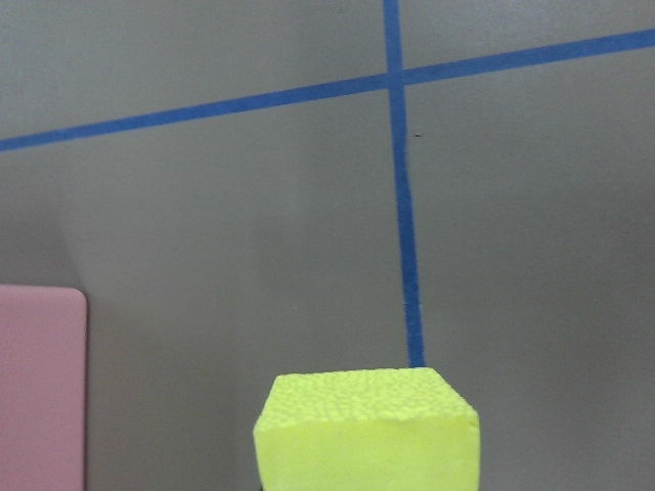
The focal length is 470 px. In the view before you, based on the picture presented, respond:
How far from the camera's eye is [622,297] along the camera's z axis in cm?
26.2

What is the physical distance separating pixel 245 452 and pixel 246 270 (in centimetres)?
12.5

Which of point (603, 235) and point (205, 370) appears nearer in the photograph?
point (603, 235)

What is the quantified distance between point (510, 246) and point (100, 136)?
31.0cm

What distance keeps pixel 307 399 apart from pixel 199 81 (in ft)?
0.943

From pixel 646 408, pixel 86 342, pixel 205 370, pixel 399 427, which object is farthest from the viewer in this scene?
pixel 86 342

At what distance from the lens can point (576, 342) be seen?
0.268 meters

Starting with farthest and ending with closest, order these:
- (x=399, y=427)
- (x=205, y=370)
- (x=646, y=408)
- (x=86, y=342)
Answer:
(x=86, y=342) → (x=205, y=370) → (x=646, y=408) → (x=399, y=427)

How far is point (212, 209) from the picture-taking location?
33.7 centimetres

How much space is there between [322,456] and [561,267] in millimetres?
216

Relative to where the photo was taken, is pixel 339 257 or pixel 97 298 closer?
pixel 339 257

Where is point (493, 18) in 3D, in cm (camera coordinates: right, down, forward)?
(10.2, -13.8, 28.8)

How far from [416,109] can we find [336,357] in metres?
0.167

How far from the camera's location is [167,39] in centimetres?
35.4

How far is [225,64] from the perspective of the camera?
13.36 inches

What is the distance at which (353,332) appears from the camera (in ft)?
0.999

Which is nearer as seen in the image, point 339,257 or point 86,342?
point 339,257

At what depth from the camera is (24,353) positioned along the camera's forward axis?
301 mm

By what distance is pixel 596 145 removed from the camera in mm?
269

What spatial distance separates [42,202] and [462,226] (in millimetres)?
327

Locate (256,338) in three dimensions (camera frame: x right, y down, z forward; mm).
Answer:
(-49, 65, 324)

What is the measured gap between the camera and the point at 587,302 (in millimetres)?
267

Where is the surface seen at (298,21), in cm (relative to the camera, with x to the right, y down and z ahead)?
(-2.0, -15.3, 32.5)
